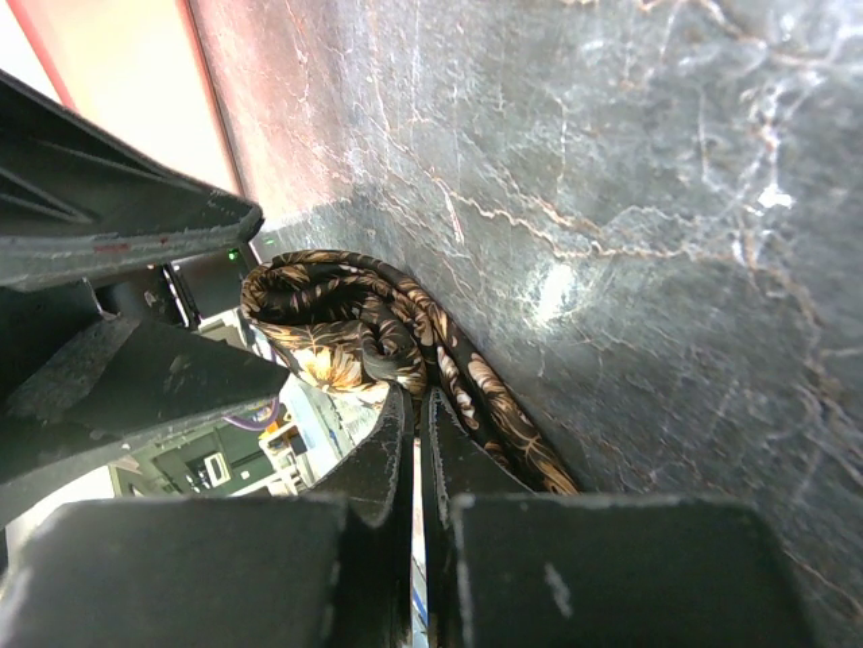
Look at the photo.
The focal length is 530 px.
Q: Is the fabric @ (x=355, y=327) left or right of the gripper, and by how much?
A: Left 0.7 inches.
Q: What is the forward (approach-axis) distance from the jaw tips to the fabric @ (x=355, y=327)?
A: Around 0.5 inches.
